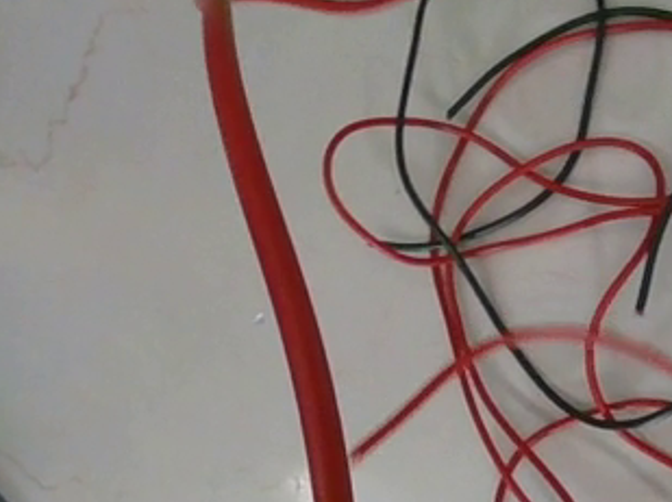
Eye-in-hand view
Operator: What's the z-distance of the point at [640, 348] from the camera? (in cm) A rough figure will do. Digits only.
Robot: 30
Operator: So how far away from us is the point at [486, 320] in this picture? (in cm) A rough figure will do. Digits only.
Robot: 33
Operator: What is the depth value of the point at [342, 96]? (in cm) A rough figure will do. Digits only.
Robot: 37
Operator: Give the depth of the point at [120, 237] relative to the camera. (in cm) A rough figure will do. Digits only.
Robot: 42
